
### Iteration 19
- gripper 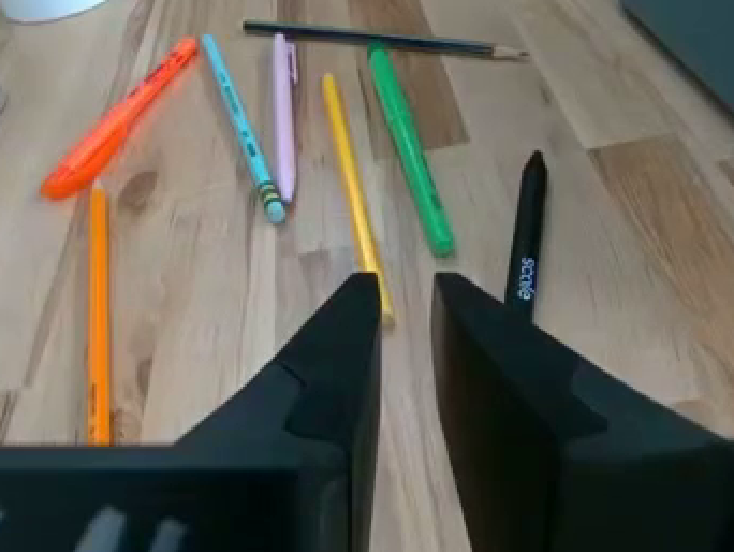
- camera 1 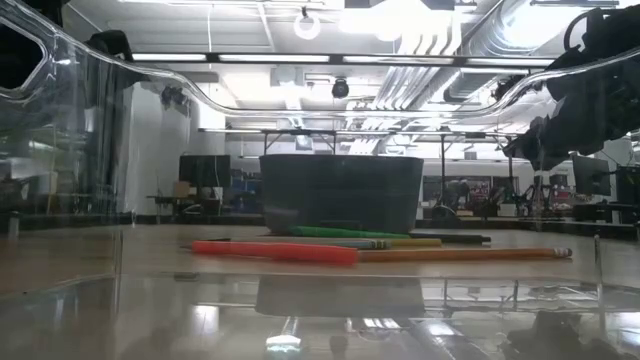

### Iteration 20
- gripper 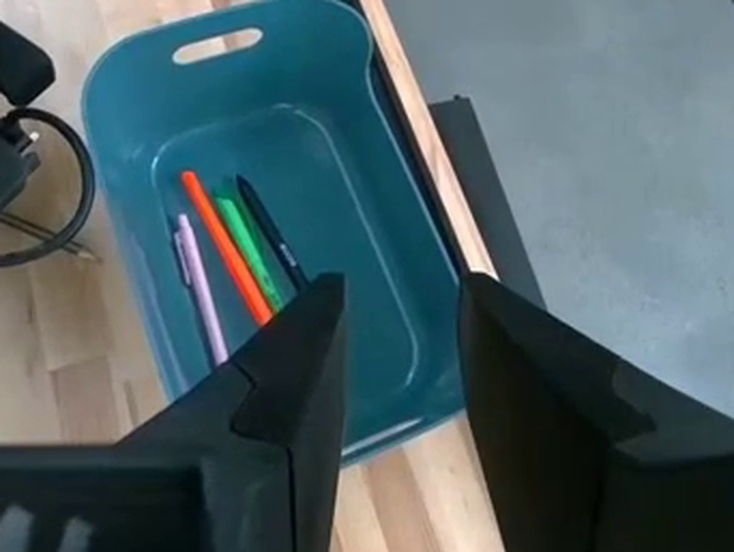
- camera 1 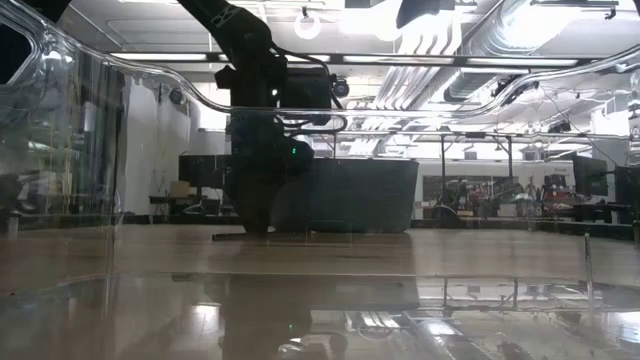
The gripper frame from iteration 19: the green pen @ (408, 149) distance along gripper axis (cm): 19
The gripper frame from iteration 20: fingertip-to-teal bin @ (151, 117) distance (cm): 42
